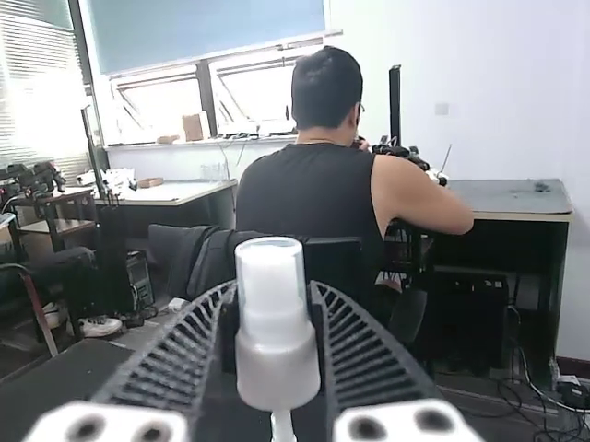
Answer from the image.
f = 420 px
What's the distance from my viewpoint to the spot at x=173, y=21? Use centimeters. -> I'd say 260.6 centimeters.
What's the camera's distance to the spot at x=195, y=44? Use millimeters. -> It's roughly 2547 millimeters from the lens.
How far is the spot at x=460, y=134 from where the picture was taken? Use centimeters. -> 168.4 centimeters, roughly.
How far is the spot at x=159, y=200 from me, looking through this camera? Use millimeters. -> I'd estimate 2167 millimeters.
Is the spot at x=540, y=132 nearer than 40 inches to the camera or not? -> no
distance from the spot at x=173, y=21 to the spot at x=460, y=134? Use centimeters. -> Best guess: 189.7 centimeters.
